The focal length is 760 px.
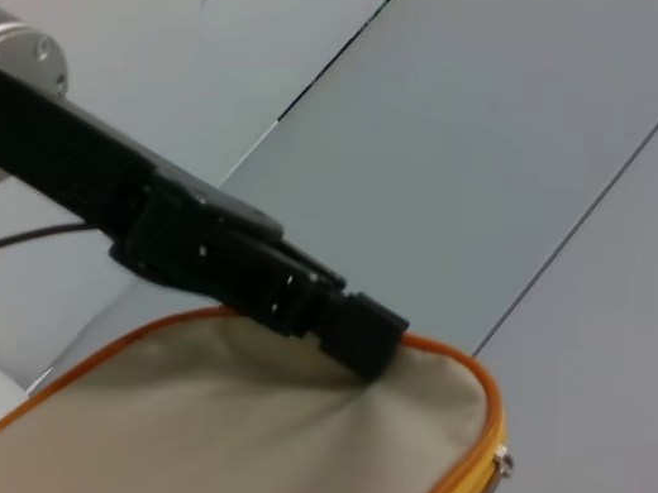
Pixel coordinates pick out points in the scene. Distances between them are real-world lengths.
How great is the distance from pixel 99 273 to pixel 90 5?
0.925 ft

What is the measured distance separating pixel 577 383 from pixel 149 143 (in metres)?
0.500

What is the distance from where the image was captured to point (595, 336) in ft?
1.817

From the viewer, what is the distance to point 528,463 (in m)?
0.524

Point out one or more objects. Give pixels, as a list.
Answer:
- bag [213, 425]

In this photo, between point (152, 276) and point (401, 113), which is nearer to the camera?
point (152, 276)

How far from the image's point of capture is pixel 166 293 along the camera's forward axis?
0.821 m

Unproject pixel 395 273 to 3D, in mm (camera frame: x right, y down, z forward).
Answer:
(58, 24, 671)

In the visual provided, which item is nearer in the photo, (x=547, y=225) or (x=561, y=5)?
(x=547, y=225)

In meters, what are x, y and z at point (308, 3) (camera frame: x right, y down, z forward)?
(-0.024, -0.278, 0.872)

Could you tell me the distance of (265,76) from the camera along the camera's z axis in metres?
0.871

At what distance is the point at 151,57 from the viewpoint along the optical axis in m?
0.785

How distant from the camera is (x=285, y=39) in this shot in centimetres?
87.1

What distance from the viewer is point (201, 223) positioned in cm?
19.6

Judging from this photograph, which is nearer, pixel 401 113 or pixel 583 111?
pixel 583 111

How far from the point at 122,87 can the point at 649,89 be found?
0.497m

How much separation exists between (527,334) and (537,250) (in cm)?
7.5

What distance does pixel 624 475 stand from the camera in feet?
1.616
